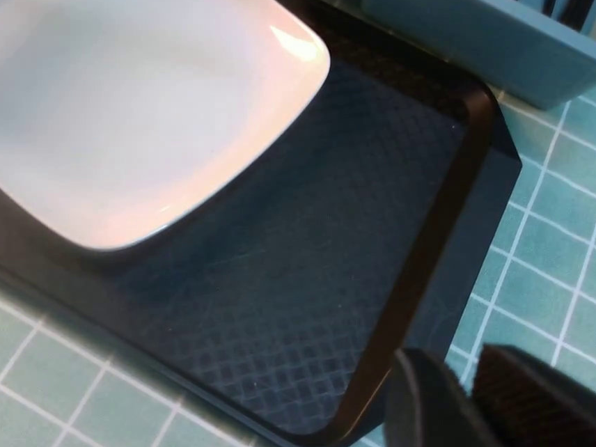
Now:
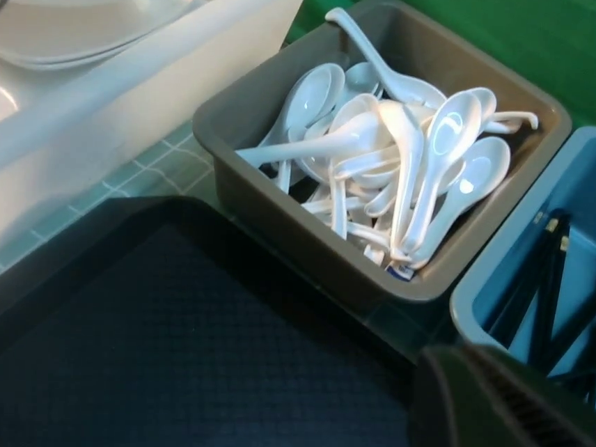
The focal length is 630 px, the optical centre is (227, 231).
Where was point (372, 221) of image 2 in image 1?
out of view
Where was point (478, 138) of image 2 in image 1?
out of view
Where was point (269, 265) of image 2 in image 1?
out of view
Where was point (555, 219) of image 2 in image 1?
out of view
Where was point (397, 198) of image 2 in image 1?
out of view
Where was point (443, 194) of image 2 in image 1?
out of view
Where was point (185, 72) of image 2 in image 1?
out of view
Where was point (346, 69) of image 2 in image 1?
out of view
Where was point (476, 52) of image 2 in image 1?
out of view
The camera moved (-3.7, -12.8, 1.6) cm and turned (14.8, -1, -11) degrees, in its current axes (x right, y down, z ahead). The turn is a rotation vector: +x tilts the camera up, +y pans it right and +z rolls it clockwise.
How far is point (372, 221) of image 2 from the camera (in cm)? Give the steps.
Same point in image 1: out of view, so can't triangulate
Estimated depth ≈ 52.2 cm
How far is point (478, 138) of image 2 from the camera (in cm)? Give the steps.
Same point in image 1: out of view, so can't triangulate
Estimated depth ≈ 55.9 cm
